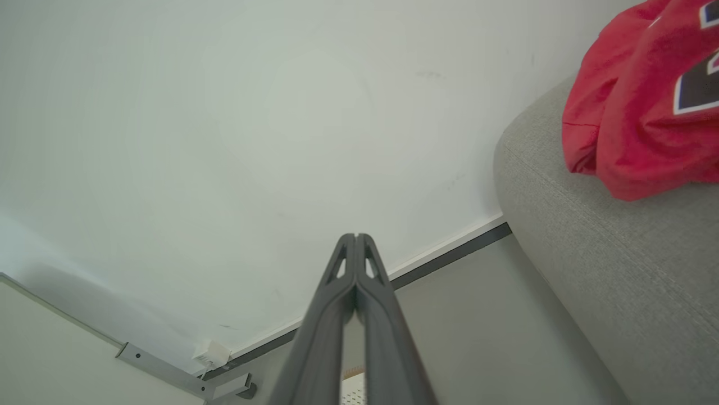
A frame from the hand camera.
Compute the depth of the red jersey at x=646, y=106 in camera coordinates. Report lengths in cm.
17.4 cm
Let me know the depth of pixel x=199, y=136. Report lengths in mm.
553 mm
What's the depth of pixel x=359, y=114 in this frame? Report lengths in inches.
20.6 in
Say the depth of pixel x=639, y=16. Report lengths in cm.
20.3 cm
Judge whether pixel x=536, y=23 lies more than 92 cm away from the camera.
No
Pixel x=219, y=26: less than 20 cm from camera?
No
